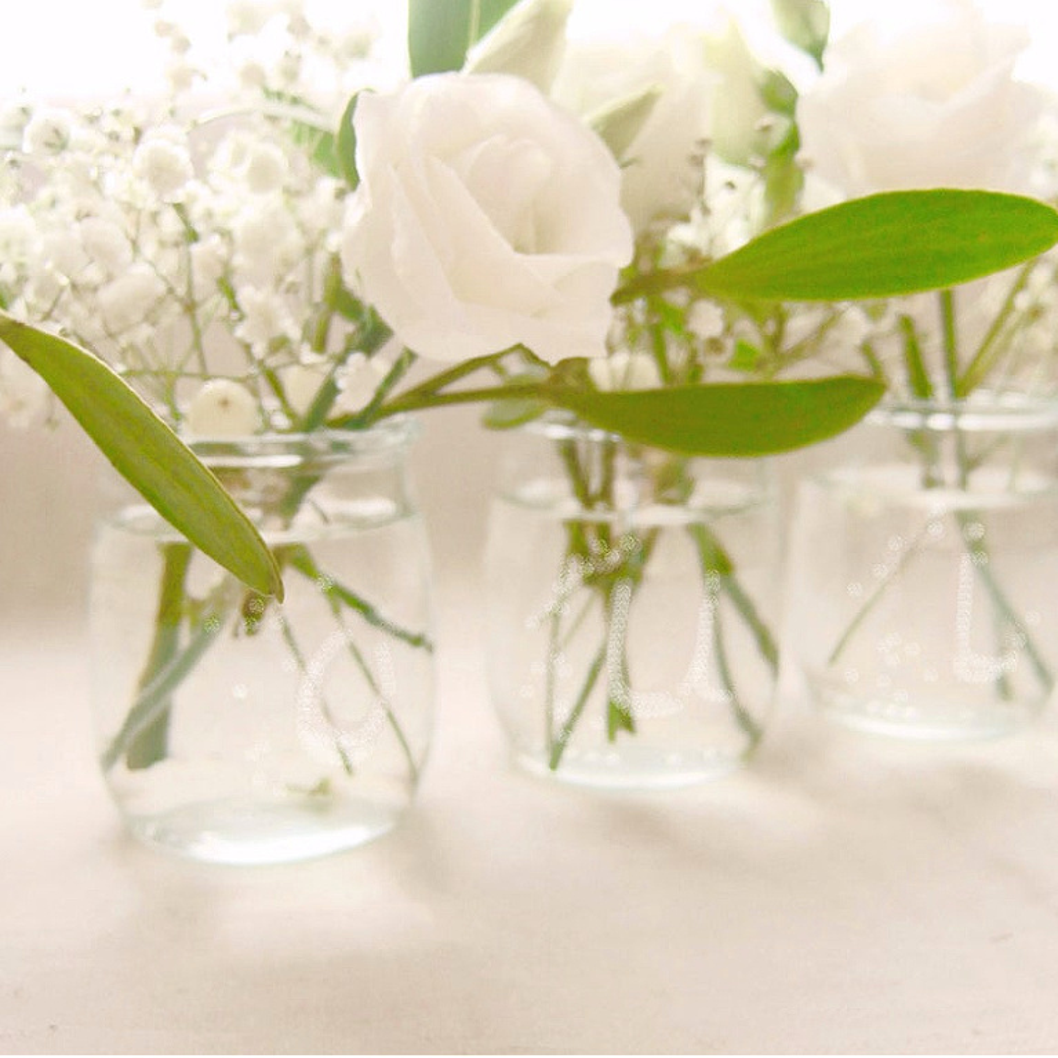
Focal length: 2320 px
[request] How far away from the viewer does the white rose at column 483, row 220 sit?
[reply] About 43 centimetres
[request] For this image, determine the depth of the green leaf at column 722, row 411.
[reply] About 48 centimetres
[request] Is the flower stem at column 162, row 654 at less than 30 centimetres from the camera? (yes/no)
[reply] No
[request] What's the depth of the glass vase at column 260, row 665 in this frame?
[reply] About 50 centimetres
[request] depth check: the spot at column 217, row 540 vs the spot at column 298, row 720, which is farther
[reply] The spot at column 298, row 720
[request] does the spot at column 637, row 472 sit further than 30 centimetres away from the lens
(yes/no)
[reply] Yes
